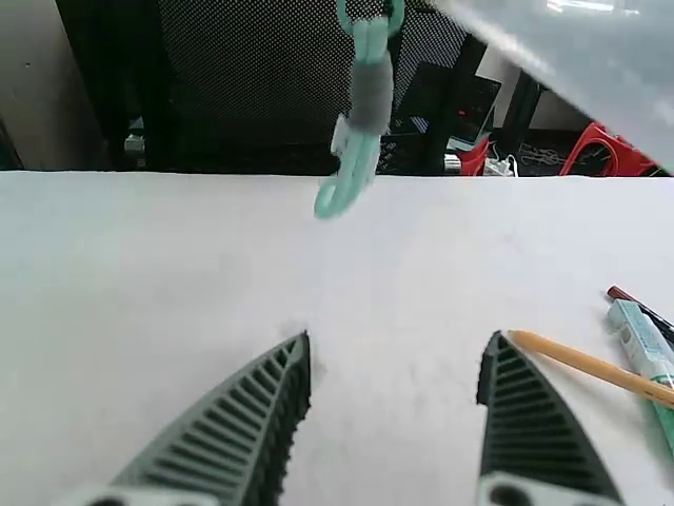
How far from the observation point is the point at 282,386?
0.11 metres

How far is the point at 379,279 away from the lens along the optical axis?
352 millimetres

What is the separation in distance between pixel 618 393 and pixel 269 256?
0.817ft

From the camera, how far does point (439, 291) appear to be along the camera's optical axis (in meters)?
0.34

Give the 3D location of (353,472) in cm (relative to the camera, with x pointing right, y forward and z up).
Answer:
(0.8, 23.7, -10.7)

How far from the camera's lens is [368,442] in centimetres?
25.0

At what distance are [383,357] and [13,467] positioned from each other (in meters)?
0.20

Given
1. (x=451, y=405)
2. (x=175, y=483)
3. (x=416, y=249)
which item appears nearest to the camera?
(x=175, y=483)

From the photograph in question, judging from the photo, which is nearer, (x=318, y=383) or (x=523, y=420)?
(x=523, y=420)

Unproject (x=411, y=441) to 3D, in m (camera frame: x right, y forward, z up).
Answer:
(0.039, 0.252, -0.097)

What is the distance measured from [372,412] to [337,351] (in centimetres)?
4.7

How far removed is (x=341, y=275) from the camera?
0.35 metres

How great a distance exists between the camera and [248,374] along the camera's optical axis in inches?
4.21

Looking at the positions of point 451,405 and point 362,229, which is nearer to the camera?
point 451,405

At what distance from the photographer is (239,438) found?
0.303 feet

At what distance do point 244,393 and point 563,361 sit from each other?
0.24 m

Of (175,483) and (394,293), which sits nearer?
(175,483)

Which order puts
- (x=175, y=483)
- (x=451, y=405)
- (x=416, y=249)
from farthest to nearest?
(x=416, y=249) > (x=451, y=405) > (x=175, y=483)

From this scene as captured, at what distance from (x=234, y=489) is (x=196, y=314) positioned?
25.1 cm

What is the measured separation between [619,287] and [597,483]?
12.56 inches

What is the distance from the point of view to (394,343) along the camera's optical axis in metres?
0.30

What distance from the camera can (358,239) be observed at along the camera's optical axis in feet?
1.28

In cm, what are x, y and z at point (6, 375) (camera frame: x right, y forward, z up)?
(-19.4, 27.9, -7.0)
